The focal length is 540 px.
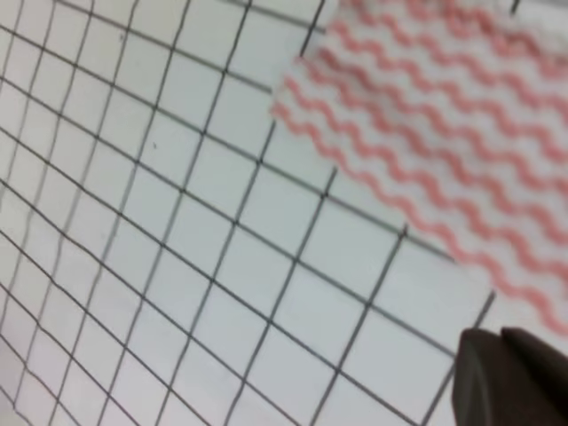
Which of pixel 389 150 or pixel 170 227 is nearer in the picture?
pixel 389 150

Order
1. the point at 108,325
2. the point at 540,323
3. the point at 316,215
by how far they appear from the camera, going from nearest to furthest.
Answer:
the point at 540,323 → the point at 316,215 → the point at 108,325

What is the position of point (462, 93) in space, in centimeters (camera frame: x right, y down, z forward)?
(8.8, -6.3, 25.4)

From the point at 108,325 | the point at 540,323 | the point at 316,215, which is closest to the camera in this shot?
the point at 540,323

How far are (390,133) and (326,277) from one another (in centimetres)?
8.3

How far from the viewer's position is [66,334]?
42.1 cm

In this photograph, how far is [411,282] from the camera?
0.268 metres

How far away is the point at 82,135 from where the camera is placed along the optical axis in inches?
15.75

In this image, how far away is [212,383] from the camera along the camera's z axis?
33.9 cm

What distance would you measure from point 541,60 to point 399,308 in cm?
13.0

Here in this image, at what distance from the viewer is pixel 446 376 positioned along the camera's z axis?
26.0 centimetres

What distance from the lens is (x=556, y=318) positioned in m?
0.233

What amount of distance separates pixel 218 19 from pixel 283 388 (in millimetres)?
223

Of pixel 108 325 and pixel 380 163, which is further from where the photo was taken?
pixel 108 325

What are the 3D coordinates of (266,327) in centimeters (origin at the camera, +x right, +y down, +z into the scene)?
(-0.4, 5.7, 31.6)

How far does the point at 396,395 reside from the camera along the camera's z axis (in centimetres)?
27.4

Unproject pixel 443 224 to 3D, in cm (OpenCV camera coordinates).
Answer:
(8.0, -0.2, 25.8)

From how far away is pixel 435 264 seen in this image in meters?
0.262

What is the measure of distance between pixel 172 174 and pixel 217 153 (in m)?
0.039

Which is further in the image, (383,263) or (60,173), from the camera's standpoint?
(60,173)

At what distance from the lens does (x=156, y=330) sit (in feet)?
1.197

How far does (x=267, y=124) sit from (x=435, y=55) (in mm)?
98

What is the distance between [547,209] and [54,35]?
1.197ft
